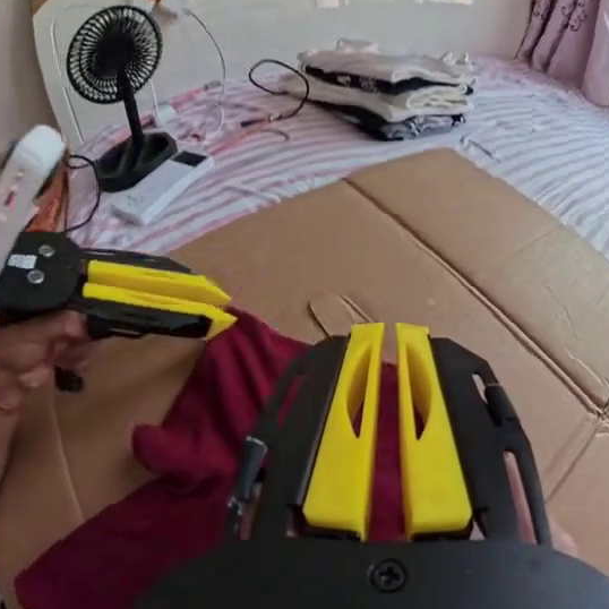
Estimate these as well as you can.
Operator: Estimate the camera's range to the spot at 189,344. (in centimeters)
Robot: roughly 36.7 centimeters
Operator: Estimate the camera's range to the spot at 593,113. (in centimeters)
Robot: roughly 89.7 centimeters
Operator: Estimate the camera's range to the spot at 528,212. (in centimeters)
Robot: roughly 46.5 centimeters
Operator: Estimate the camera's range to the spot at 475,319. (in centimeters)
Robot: roughly 34.7 centimeters
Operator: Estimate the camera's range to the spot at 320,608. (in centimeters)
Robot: roughly 3.7 centimeters
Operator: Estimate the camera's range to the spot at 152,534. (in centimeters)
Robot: roughly 23.8 centimeters
